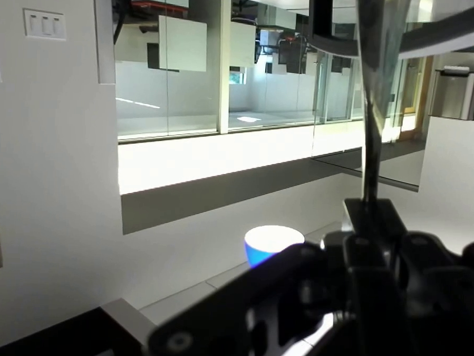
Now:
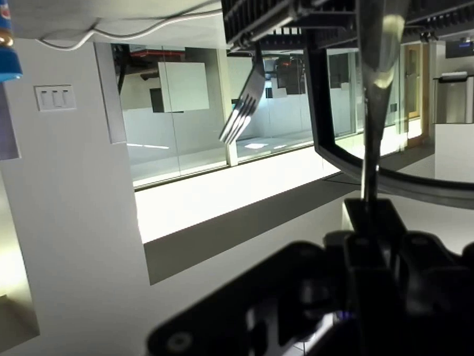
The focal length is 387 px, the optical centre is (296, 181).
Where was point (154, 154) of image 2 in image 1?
[144, 112]
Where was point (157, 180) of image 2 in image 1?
[144, 137]
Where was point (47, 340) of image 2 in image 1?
[9, 276]
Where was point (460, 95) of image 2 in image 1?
[459, 91]
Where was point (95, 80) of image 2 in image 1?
[89, 13]
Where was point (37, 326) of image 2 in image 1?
[1, 259]
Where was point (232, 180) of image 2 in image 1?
[220, 147]
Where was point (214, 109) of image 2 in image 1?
[210, 74]
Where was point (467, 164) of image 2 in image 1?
[455, 161]
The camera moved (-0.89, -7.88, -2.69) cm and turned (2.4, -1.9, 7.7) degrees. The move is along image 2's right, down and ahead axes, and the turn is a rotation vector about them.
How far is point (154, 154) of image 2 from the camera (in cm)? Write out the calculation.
In image 1: (144, 112)
Lens distortion: small
Without the rotation = (144, 112) rotated by (-2.4, 1.9, -7.7) degrees = (153, 149)
Disparity in y = 149 − 154 = -5 px, too small to triangulate
Depth ≈ 436.0 cm
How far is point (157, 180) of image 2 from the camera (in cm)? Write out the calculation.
In image 1: (144, 137)
Lens distortion: small
Without the rotation = (144, 137) rotated by (-2.4, 1.9, -7.7) degrees = (156, 173)
Disparity in y = 173 − 180 = -7 px, too small to triangulate
Depth ≈ 435.9 cm
